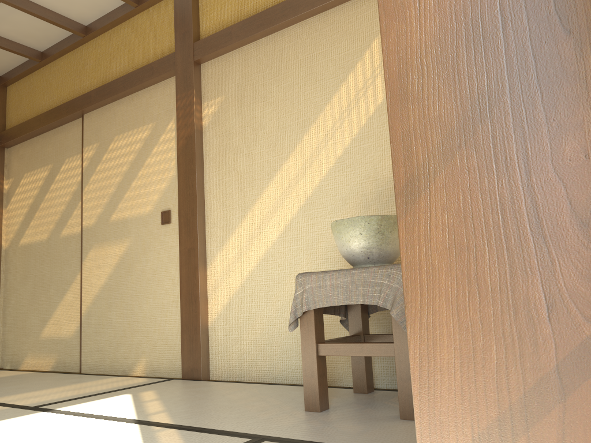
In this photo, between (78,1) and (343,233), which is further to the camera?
(78,1)

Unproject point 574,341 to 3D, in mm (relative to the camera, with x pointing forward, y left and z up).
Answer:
(377, -205, -89)

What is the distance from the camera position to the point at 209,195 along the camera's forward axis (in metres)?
3.56

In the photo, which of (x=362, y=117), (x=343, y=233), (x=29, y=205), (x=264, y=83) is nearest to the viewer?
(x=343, y=233)

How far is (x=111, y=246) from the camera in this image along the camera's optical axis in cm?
415

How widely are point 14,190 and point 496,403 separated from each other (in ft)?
18.6

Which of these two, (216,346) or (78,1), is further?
(78,1)

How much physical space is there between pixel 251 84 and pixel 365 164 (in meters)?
1.07

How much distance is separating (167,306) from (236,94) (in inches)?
62.5

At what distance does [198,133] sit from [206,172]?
284 millimetres

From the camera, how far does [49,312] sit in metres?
4.61

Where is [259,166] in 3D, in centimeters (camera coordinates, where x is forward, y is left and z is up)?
(333, 23, 35)

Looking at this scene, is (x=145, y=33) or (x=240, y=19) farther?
(x=145, y=33)

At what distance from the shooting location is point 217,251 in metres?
3.47

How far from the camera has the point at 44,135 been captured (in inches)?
195

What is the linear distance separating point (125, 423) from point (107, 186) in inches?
99.6

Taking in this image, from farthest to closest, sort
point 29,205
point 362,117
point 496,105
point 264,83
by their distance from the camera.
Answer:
point 29,205
point 264,83
point 362,117
point 496,105

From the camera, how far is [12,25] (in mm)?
4464

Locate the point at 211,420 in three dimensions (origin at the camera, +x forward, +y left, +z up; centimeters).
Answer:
(212, 35, -83)

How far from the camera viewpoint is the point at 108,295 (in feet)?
13.5

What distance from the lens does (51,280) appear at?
4.65m

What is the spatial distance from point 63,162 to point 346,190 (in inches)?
119

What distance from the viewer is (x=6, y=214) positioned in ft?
17.2
